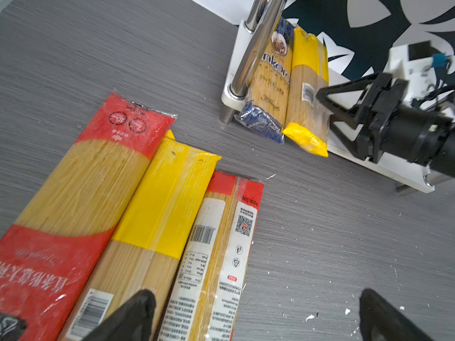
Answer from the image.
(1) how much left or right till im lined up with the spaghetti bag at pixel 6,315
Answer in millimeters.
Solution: Left by 201 millimeters
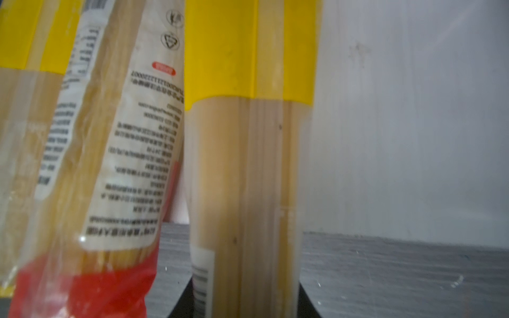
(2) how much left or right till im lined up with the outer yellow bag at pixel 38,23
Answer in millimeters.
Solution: Left by 136 millimeters
